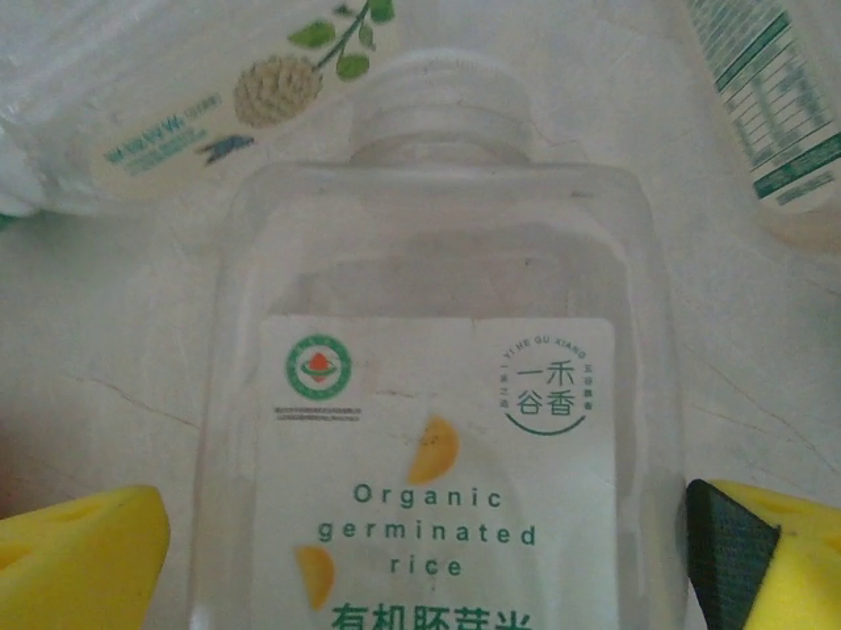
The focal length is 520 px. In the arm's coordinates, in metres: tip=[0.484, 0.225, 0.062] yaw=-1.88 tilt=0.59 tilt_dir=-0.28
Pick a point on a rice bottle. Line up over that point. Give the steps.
Rice bottle: pixel (442, 433)
Spot straight below the gripper: (422, 511)
Error right in the image ≈ 0.004 m
Error up in the image ≈ 0.015 m
Image right, in the arm's axes = (cos(yaw), sin(yaw)) = (cos(-1.88), sin(-1.88)) = (-0.304, -0.953)
Image up, in the arm's axes = (-sin(yaw), cos(yaw)) = (0.953, -0.304)
Move = error right * image right + error up * image up = 0.004 * (-0.304, -0.953) + 0.015 * (0.953, -0.304) = (0.013, -0.008) m
Target = tip + move = (0.484, 0.225) + (0.013, -0.008) = (0.497, 0.217) m
Distance to move = sqrt(0.013^2 + (-0.008)^2) = 0.015 m
Lined up already (within 0.02 m)? 0.015 < 0.02, so yes
